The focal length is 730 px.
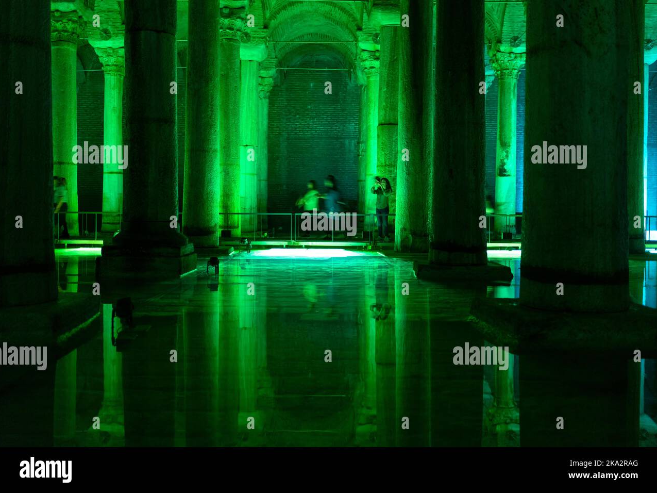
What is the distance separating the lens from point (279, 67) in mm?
33032

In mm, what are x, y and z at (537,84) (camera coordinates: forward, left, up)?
(5554, -1578, 1225)

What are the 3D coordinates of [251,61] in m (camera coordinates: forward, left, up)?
(24.28, 2.54, 6.12)

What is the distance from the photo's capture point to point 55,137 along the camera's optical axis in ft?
68.9

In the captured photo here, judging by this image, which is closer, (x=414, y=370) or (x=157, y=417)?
(x=157, y=417)

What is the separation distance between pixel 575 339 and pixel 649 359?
0.49 m

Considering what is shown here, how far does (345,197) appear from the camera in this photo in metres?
33.8

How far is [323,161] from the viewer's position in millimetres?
33813

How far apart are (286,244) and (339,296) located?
1147 centimetres

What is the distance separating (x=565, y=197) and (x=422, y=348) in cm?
153

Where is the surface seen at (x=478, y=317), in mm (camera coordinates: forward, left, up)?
(6285, -1283, -610)

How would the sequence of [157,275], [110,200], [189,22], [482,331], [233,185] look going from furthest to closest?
[110,200], [233,185], [189,22], [157,275], [482,331]

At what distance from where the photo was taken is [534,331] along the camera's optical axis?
5304 millimetres

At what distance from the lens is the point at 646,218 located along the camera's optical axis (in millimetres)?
28527

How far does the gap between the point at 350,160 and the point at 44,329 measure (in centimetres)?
2900

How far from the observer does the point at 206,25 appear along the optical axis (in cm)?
1431

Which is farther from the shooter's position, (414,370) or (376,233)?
(376,233)

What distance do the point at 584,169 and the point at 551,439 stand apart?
265 cm

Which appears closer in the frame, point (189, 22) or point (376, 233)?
point (189, 22)

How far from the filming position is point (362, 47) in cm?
2417

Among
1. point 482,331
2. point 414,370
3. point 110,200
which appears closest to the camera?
point 414,370

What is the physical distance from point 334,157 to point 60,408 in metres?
30.5

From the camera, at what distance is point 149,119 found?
33.7ft
